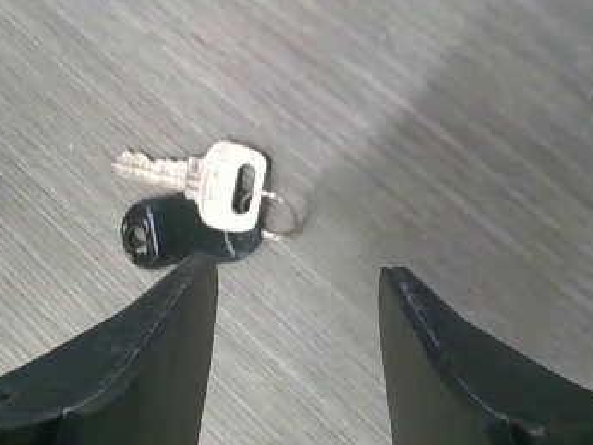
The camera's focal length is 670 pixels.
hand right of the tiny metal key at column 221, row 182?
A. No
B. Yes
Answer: B. Yes
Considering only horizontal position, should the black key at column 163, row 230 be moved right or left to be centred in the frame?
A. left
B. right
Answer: B. right
